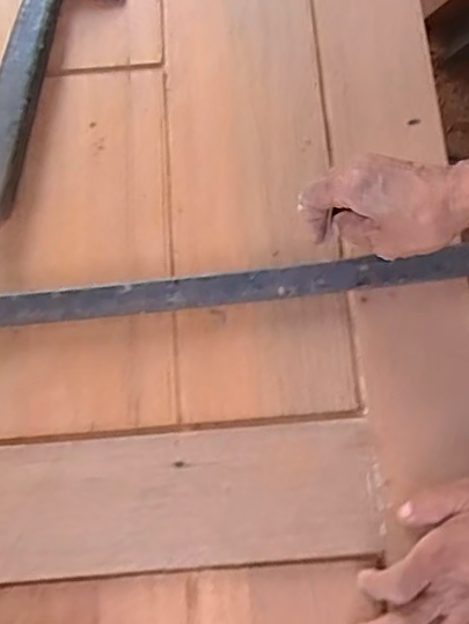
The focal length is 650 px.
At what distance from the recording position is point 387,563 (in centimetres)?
54.1

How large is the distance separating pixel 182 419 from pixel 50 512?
12.8cm

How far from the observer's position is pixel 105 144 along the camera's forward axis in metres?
0.620

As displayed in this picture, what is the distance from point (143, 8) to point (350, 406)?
1.467 ft

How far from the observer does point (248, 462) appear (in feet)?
1.832

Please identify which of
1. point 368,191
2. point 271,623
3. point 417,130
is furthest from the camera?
point 417,130

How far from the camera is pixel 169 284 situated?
0.576m

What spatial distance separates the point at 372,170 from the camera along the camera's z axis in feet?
1.523

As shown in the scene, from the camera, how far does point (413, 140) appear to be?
599mm

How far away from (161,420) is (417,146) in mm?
345

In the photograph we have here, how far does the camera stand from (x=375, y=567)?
541 millimetres

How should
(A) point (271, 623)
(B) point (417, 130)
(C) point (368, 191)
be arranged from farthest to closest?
(B) point (417, 130)
(A) point (271, 623)
(C) point (368, 191)

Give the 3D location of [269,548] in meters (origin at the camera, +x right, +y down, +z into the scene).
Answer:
(0.029, 0.188, 0.546)

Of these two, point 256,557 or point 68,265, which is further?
point 68,265

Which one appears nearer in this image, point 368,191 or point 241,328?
point 368,191

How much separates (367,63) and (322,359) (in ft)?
0.980

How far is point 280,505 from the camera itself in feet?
1.805

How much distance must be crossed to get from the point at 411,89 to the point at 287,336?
270mm

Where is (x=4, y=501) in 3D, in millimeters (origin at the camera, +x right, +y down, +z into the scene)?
(-189, 154, 560)

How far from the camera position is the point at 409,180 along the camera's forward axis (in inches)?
18.24

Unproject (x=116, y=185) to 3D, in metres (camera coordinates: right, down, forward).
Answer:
(-0.113, -0.122, 0.612)

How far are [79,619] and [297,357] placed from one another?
271 mm

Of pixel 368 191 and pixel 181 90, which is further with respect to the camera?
pixel 181 90
